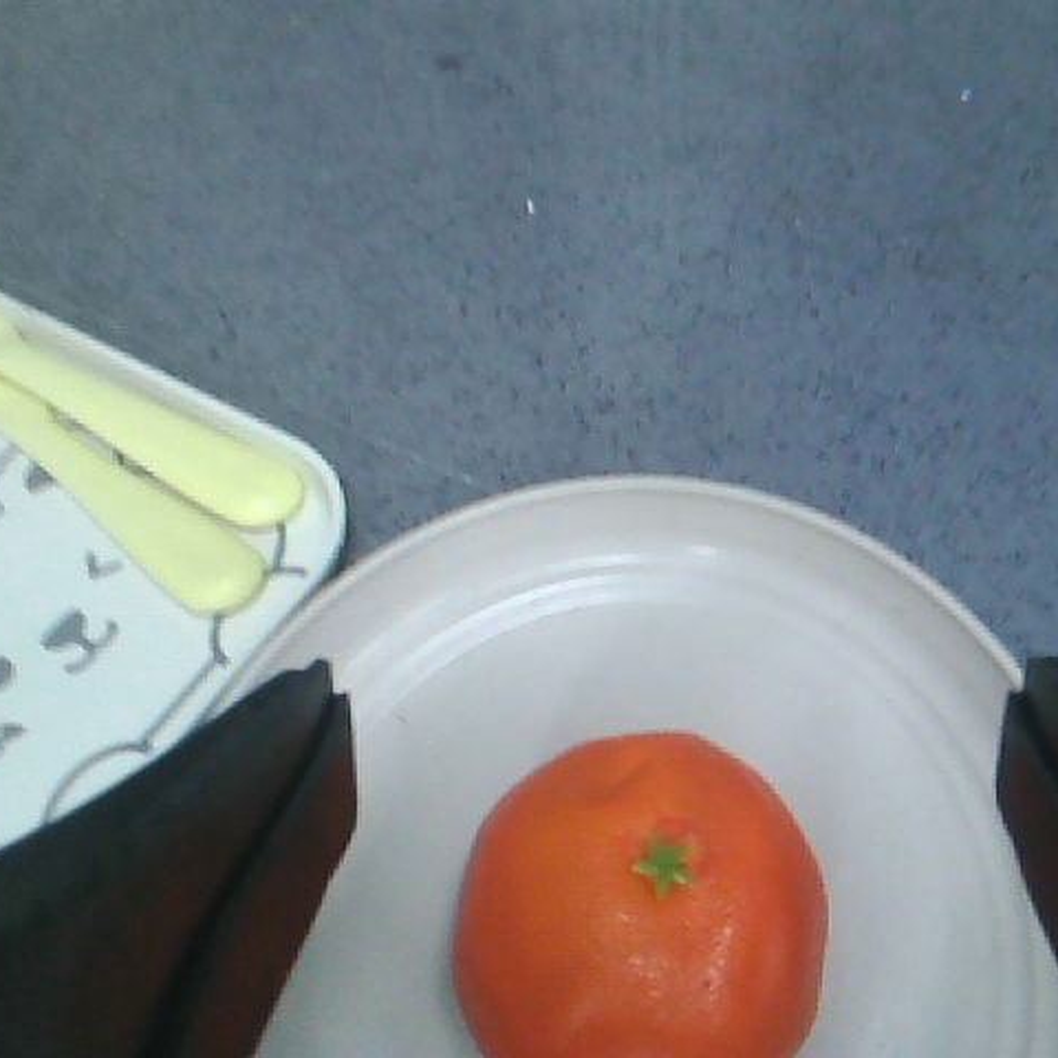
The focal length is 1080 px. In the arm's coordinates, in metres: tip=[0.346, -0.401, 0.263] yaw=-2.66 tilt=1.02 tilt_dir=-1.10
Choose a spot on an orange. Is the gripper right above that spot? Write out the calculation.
Orange: at (642, 920)
Going straight down, the gripper lands at: (645, 994)
Error right in the picture ≈ 0.000 m
Error up in the picture ≈ 0.010 m
Picture right, in the arm's axes = (cos(yaw), sin(yaw)) = (cos(-2.66), sin(-2.66)) = (-0.886, -0.463)
Picture up, in the arm's axes = (-sin(yaw), cos(yaw)) = (0.463, -0.886)
Move = error right * picture right + error up * picture up = 0.000 * (-0.886, -0.463) + 0.010 * (0.463, -0.886) = (0.005, -0.009) m
New position = tip + move = (0.346, -0.401) + (0.005, -0.009) = (0.351, -0.410) m
Length of the move = sqrt(0.005^2 + (-0.009)^2) = 0.010 m
Lined up (within 0.02 m)? 0.010 < 0.02, so yes
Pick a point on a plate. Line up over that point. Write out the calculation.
Plate: at (549, 618)
Going straight down, the gripper lands at: (645, 994)
Error right in the picture ≈ -0.025 m
Error up in the picture ≈ 0.094 m
Picture right, in the arm's axes = (cos(yaw), sin(yaw)) = (cos(-2.66), sin(-2.66)) = (-0.886, -0.463)
Picture up, in the arm's axes = (-sin(yaw), cos(yaw)) = (0.463, -0.886)
Move = error right * picture right + error up * picture up = -0.025 * (-0.886, -0.463) + 0.094 * (0.463, -0.886) = (0.066, -0.072) m
New position = tip + move = (0.346, -0.401) + (0.066, -0.072) = (0.412, -0.473) m
Length of the move = sqrt(0.066^2 + (-0.072)^2) = 0.098 m
Lined up already (within 0.02 m)? 0.098 >= 0.02, so no
